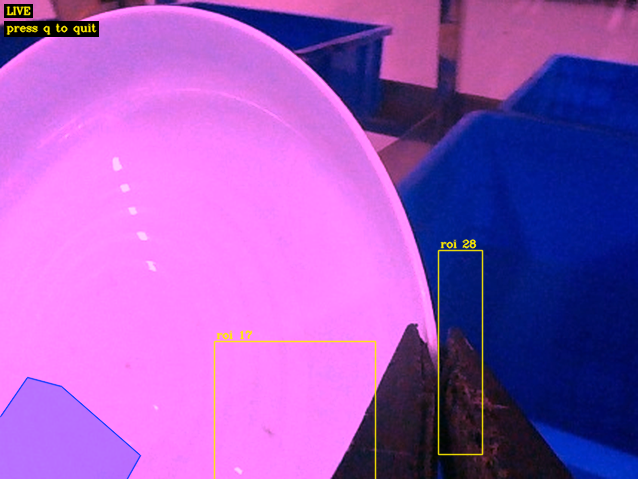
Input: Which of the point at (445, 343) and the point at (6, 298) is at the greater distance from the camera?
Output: the point at (6, 298)
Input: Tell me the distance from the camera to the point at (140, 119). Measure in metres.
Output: 0.150 m
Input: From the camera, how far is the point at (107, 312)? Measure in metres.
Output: 0.150 m
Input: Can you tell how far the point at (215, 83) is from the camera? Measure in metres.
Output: 0.138 m
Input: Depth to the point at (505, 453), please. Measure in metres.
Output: 0.071 m
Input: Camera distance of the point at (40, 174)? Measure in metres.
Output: 0.163 m
